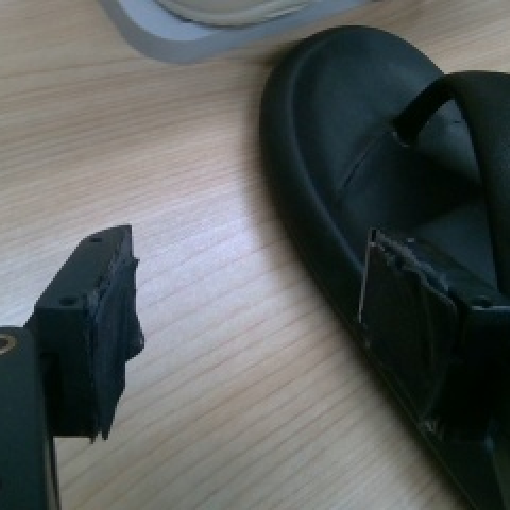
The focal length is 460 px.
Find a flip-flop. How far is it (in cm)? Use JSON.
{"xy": [423, 185], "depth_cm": 18.5}
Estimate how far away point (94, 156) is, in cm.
16.8
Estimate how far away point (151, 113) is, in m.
0.182
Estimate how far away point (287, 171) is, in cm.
16.7
